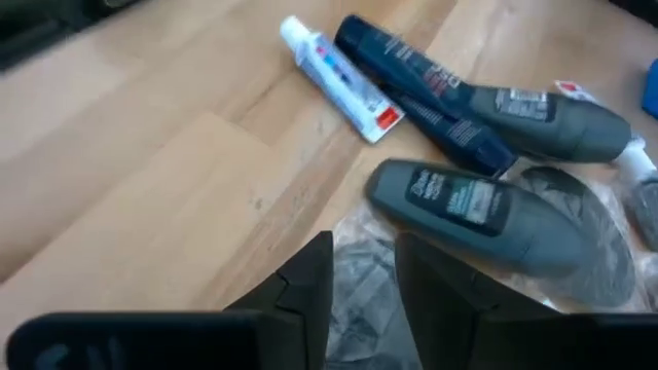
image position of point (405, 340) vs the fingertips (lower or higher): lower
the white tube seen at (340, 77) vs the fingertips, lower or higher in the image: higher
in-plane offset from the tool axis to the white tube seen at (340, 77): 0.4cm to the left and 4.6cm up
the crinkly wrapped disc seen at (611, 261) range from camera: 21.0cm
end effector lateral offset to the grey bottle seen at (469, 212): 5.7cm to the right
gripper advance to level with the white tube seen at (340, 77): 12.9cm
